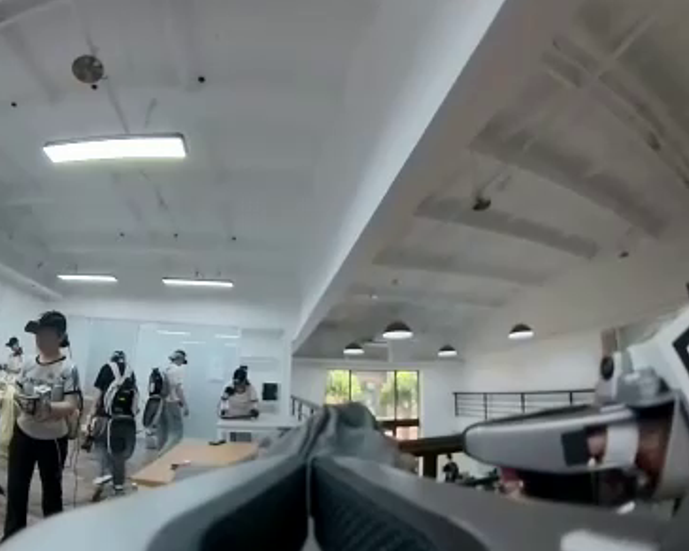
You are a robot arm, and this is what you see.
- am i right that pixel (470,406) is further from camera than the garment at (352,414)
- yes
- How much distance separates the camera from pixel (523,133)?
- I'd say 277.3 centimeters.
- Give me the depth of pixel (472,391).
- Its depth is about 706.5 centimeters.
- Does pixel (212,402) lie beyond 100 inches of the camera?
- yes
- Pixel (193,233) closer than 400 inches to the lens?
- yes
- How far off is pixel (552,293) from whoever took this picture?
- 606.4 centimeters or so.
